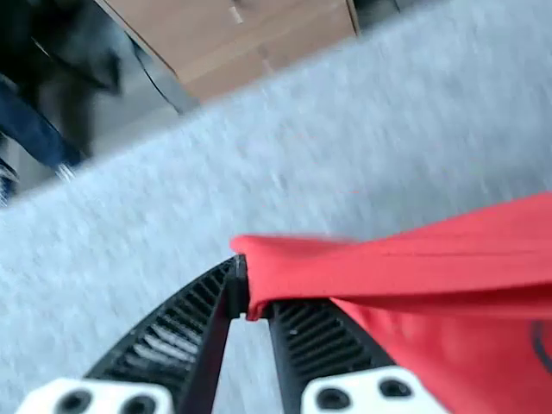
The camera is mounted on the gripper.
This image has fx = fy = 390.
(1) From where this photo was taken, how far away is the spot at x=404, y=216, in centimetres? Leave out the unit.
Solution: 21.6
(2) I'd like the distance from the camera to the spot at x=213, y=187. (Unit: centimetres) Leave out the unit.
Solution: 28.2
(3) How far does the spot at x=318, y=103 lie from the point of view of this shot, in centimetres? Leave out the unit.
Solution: 25.8
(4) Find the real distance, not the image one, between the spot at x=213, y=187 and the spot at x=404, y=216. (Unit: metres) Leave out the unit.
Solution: 0.133
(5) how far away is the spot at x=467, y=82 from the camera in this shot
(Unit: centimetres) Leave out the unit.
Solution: 21.8
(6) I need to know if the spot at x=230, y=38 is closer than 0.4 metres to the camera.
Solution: no
